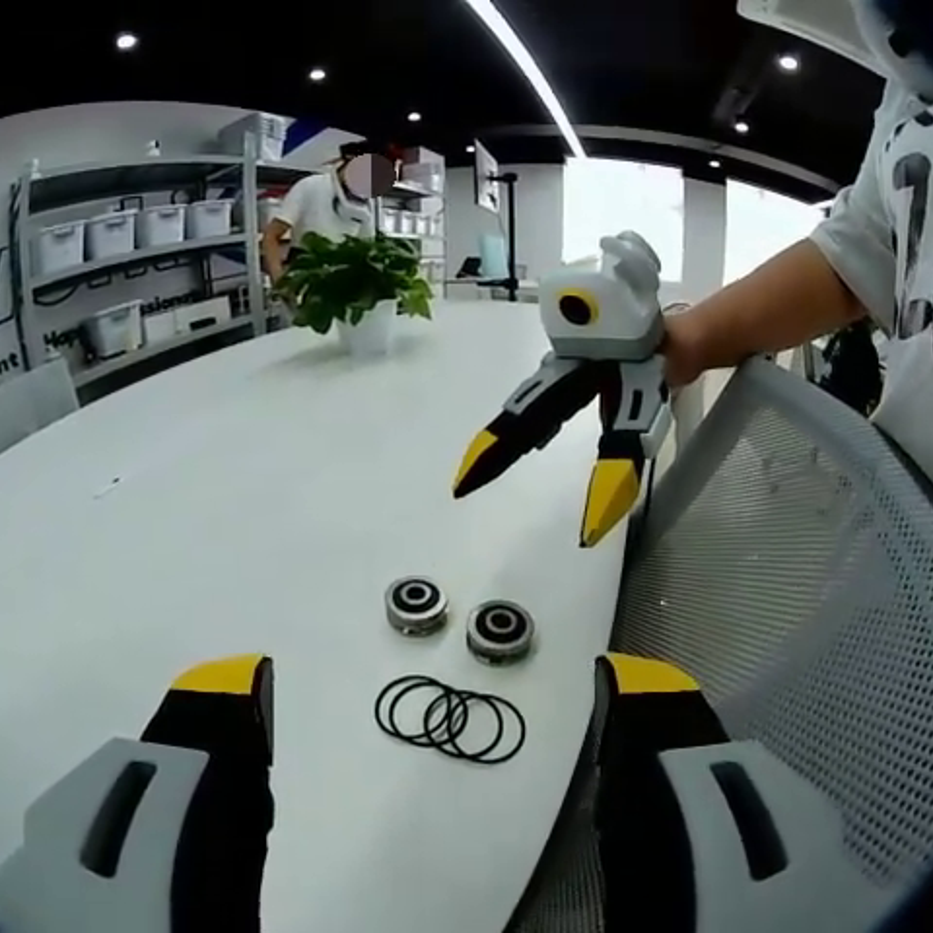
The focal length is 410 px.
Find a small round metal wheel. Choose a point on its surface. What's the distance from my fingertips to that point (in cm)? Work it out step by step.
Where the fingertips would meet: pixel (463, 666), depth ≈ 11.6 cm
Small round metal wheel: pixel (416, 603), depth ≈ 25.4 cm
Forward = object depth − fingertip depth = 25.4 − 11.6 = 13.8 cm
Right of the fingertips ≈ -2.6 cm
Down from the fingertips ≈ 2.5 cm
Straight-line distance = √(forward² + right² + down²) = √(13.8² + (-2.6)² + 2.5²) = 14.3 cm
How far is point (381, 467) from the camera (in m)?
0.45
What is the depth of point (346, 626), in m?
0.26
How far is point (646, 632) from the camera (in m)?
0.26
